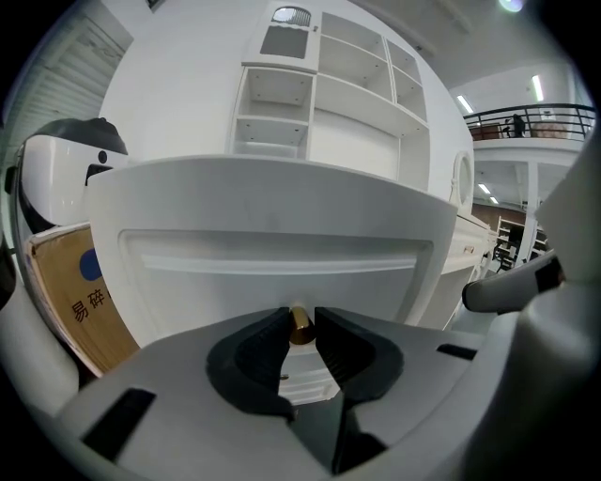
Input: From point 294,194, how far is point 334,300, in cm? No need to be exact.
Output: Roughly 8cm.
Input: Give an estimate of the distance between point 330,162 and point 292,318. I need it in cm. No need to be exact.
Output: Best guess: 79cm.
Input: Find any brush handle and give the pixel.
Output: The camera can't see the brush handle from here.
Input: Point to a panel, then give the depth in cm.
Output: 273,268, 8cm
